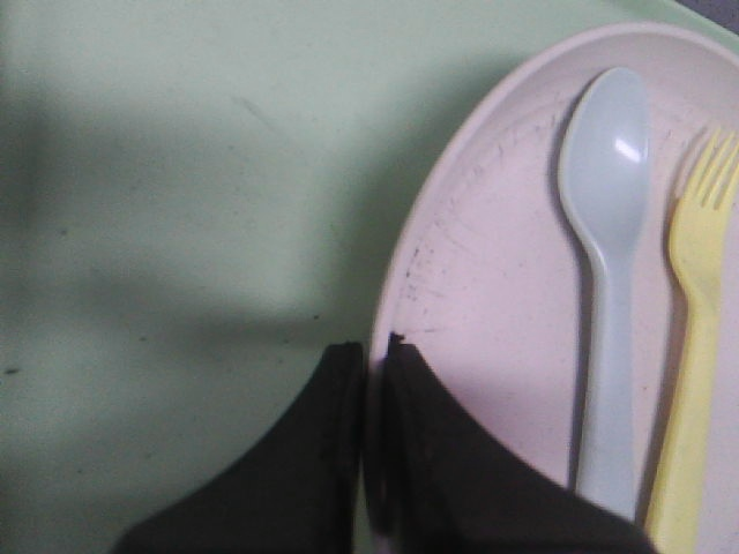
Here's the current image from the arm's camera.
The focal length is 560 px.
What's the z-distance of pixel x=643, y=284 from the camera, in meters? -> approximately 0.191 m
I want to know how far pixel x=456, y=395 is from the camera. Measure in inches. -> approximately 5.9 in
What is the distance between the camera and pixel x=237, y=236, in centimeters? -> approximately 13.8 cm
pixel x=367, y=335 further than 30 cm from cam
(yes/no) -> no
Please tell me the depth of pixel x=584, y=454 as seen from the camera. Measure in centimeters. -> approximately 17.0 cm
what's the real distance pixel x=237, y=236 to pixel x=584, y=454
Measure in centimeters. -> approximately 12.0 cm
